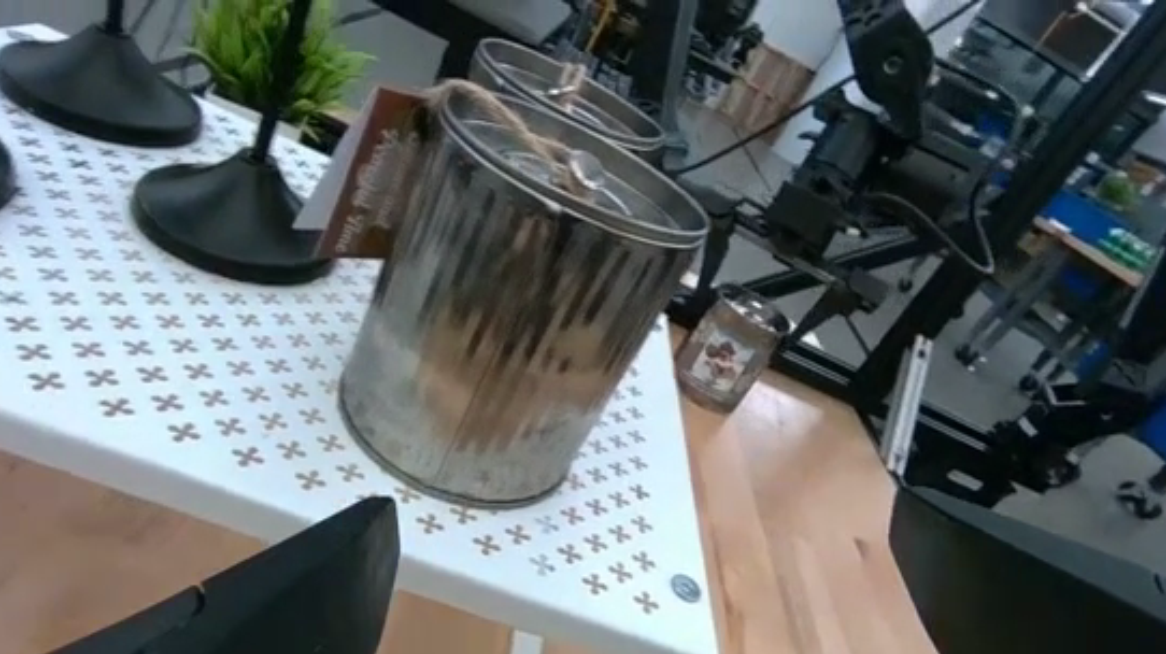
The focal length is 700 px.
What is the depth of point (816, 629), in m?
0.45
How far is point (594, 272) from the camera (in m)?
0.16
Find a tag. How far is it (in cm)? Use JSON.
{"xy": [358, 205], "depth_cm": 18.8}
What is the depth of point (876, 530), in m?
0.59
